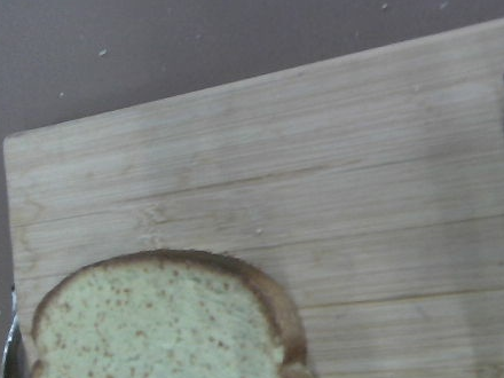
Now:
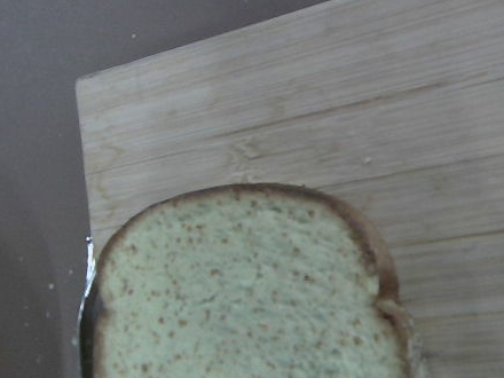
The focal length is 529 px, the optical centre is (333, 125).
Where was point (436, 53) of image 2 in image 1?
[321, 138]
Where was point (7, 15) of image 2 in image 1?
out of view
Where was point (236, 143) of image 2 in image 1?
[146, 208]
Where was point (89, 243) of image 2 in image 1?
[13, 290]
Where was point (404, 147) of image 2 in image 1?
[291, 221]
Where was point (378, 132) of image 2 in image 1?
[269, 206]
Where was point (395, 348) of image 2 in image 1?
out of view
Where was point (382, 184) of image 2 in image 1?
[270, 254]
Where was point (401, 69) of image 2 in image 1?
[290, 151]
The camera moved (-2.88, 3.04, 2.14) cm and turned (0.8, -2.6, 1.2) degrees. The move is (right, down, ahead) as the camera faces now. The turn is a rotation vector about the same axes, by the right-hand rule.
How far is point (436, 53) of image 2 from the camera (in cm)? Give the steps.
In image 1: (321, 138)
Lens distortion: small
Without the rotation = (321, 138) rotated by (-0.8, 2.6, -1.2) degrees = (345, 145)
Shift in y = 145 - 53 = 92 px
Pixels from centre = 145 - 125 = 20 px
Depth = (focal length * move down - pixels from centre * move ahead) / shift = (529 * 3.04 - 20 * 2.14) / 92 = (1608.16 - 42.8) / 92 = 1565.36 / 92 = 17.0 cm
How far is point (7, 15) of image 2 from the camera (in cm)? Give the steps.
In image 1: out of view, so can't triangulate
Estimated depth ~ 26.0 cm
